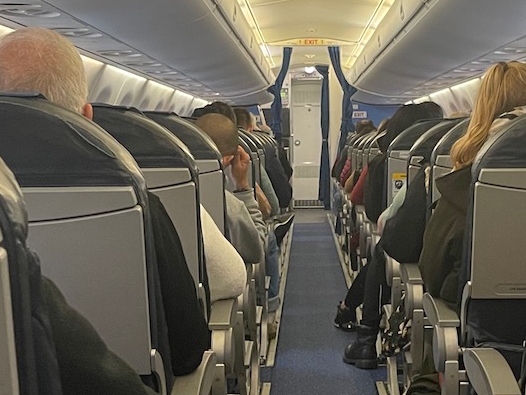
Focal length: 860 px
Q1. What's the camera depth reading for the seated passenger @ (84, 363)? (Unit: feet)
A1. Roughly 3.4 feet from the viewpoint.

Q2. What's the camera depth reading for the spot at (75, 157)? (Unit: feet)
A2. Roughly 4.2 feet from the viewpoint.

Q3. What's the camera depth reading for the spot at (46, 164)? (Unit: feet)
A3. Roughly 4.3 feet from the viewpoint.

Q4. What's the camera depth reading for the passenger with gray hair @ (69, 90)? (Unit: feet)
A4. Roughly 5.3 feet from the viewpoint.

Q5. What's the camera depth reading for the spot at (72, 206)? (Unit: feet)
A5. Roughly 4.3 feet from the viewpoint.

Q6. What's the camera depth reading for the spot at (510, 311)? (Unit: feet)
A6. Roughly 6.6 feet from the viewpoint.

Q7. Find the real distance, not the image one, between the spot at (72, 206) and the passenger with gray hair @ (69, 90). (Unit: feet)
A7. Roughly 1.3 feet.

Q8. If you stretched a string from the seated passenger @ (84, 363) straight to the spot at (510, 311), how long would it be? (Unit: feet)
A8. Around 3.9 feet, point to point.

